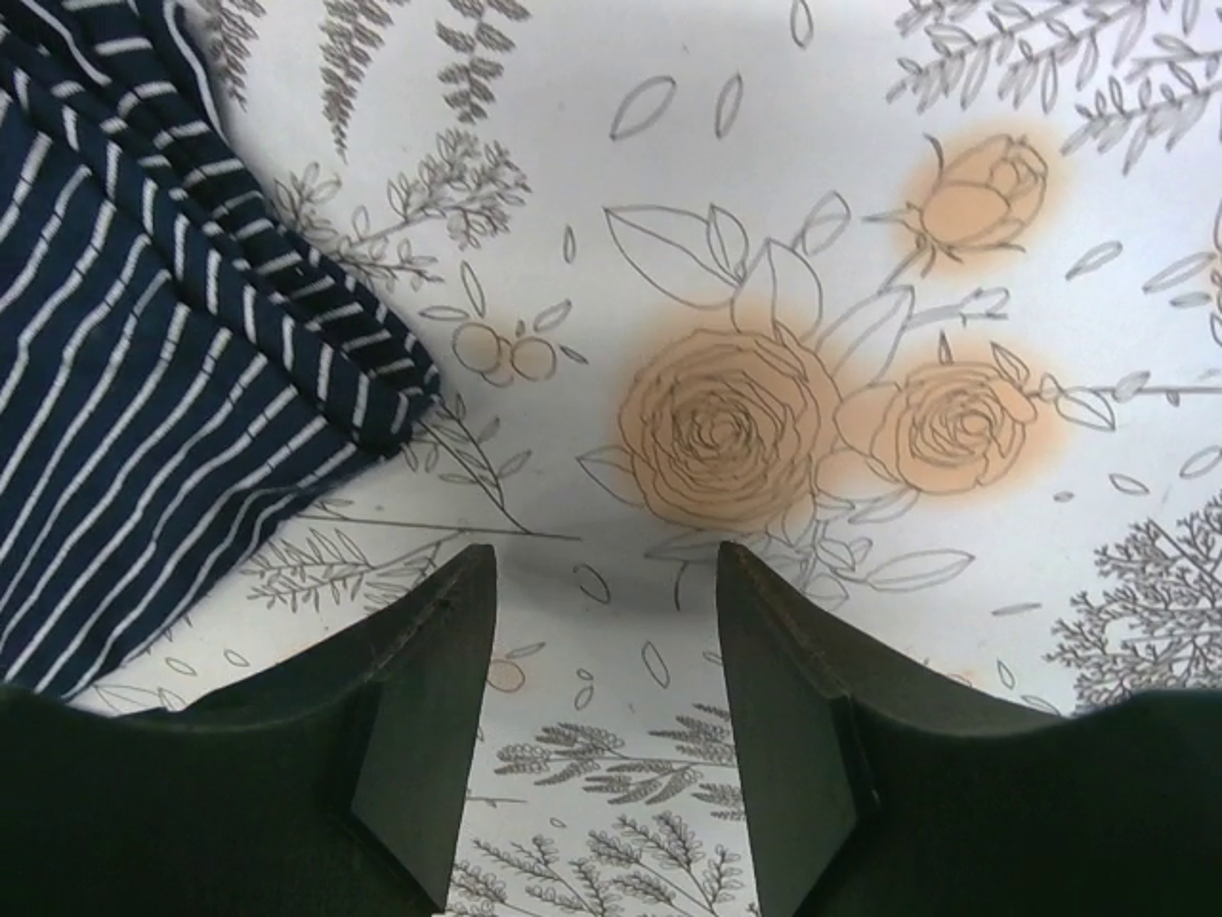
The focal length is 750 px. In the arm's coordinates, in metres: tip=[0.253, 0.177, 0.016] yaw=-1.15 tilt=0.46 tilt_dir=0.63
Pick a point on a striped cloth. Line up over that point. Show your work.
Striped cloth: pixel (201, 373)
Spot straight below the gripper: (607, 550)
Offset right in the picture ≈ -0.075 m
Offset up in the picture ≈ 0.038 m
Picture right, in the arm's axes = (cos(yaw), sin(yaw)) = (cos(-1.15), sin(-1.15)) = (0.408, -0.913)
Picture up, in the arm's axes = (-sin(yaw), cos(yaw)) = (0.913, 0.408)
Move = offset right × picture right + offset up × picture up = -0.075 × (0.408, -0.913) + 0.038 × (0.913, 0.408) = (0.004, 0.084) m
New position = tip + move = (0.253, 0.177) + (0.004, 0.084) = (0.257, 0.261) m
Distance to move = √(0.004² + 0.084²) = 0.084 m
Lined up before the move (within 0.02 m)? 0.084 ≥ 0.02, so no
